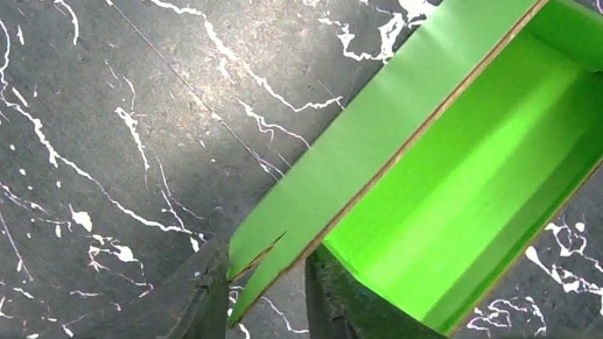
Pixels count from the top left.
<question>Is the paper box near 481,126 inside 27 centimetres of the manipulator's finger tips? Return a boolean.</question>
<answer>True</answer>
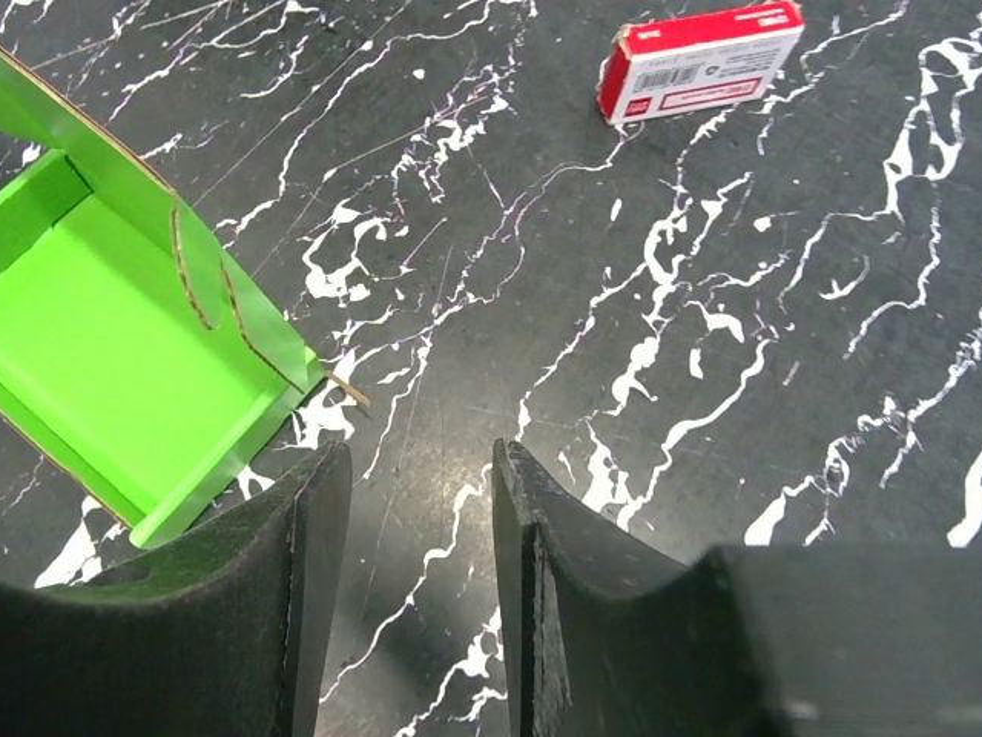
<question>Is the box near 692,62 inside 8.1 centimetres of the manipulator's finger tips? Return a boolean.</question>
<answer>False</answer>
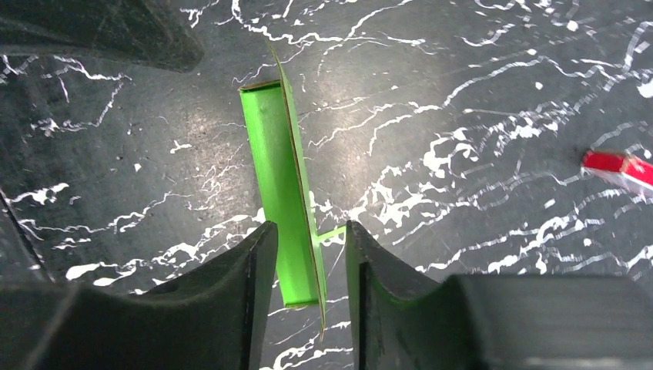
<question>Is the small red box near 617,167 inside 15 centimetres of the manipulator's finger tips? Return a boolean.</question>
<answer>False</answer>
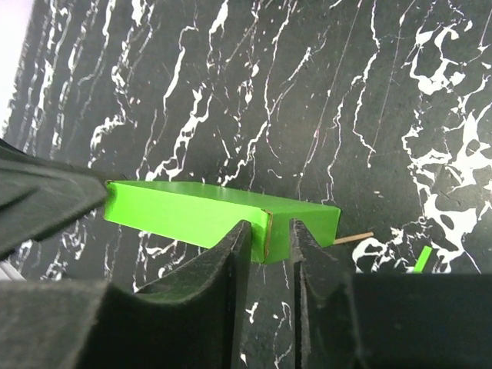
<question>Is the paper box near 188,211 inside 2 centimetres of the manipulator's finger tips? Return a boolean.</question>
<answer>False</answer>
